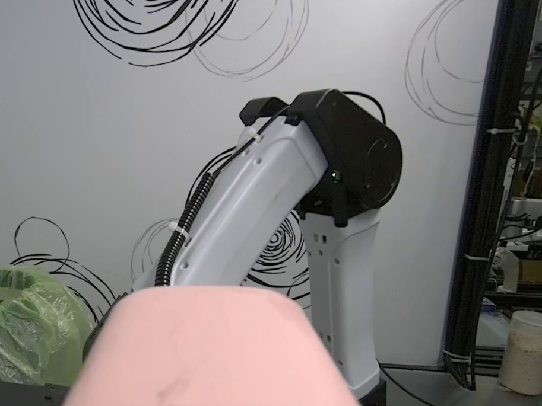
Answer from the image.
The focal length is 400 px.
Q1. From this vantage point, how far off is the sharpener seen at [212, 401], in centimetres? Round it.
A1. 6 centimetres

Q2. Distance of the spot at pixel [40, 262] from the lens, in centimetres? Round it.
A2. 77 centimetres

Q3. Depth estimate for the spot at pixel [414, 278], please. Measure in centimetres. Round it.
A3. 78 centimetres

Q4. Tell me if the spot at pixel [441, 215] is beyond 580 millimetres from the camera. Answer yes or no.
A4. Yes

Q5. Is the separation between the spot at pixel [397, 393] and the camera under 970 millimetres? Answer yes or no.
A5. Yes

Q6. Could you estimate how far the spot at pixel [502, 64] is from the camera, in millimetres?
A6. 725 millimetres

